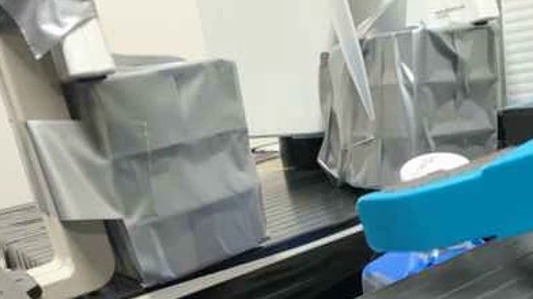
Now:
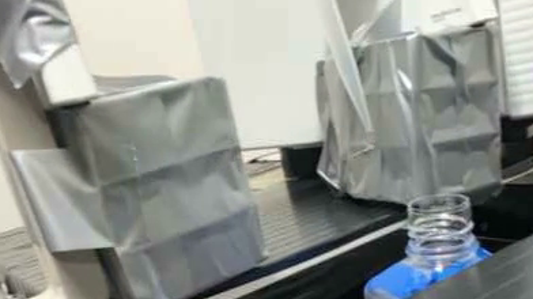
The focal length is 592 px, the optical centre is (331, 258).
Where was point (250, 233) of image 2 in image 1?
[254, 213]
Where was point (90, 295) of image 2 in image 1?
[97, 265]
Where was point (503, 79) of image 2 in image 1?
[502, 77]
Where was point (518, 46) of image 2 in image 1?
[518, 46]
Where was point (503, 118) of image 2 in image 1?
[500, 115]
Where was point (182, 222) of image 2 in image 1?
[189, 198]
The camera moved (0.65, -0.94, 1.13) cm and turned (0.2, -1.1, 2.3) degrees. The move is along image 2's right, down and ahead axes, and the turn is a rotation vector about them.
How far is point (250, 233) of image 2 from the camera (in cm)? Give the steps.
In image 1: (254, 213)
Lens distortion: small
With the camera's turn undone = (254, 213) rotated by (-0.2, 1.1, -2.3) degrees = (264, 218)
Shift in y = 218 - 233 = -15 px
Pixels from centre = 218 - 258 = -40 px
Depth = (focal length * move down - pixels from centre * move ahead) / shift = (592 * (-0.94) - (-40) * 1.13) / (-15) = (-556.48 - (-45.2)) / (-15) = -511.28 / (-15) = 34.1 cm
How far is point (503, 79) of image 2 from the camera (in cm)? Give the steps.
In image 1: (502, 77)
Lens distortion: small
With the camera's turn undone = (502, 77) rotated by (-0.2, 1.1, -2.3) degrees = (507, 71)
Shift in y = 71 - 79 = -8 px, too small to triangulate
Estimated depth ~ 47.5 cm
